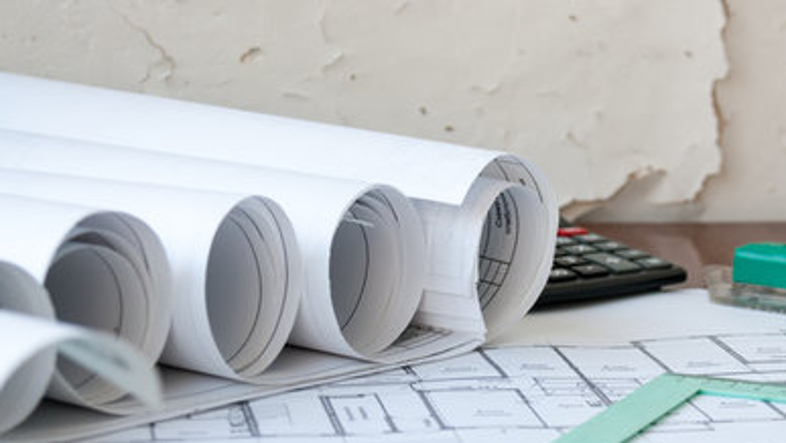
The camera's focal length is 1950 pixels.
How far back from the lens is the calculator? Report lengths in metres. Leave out the unit.
1.22
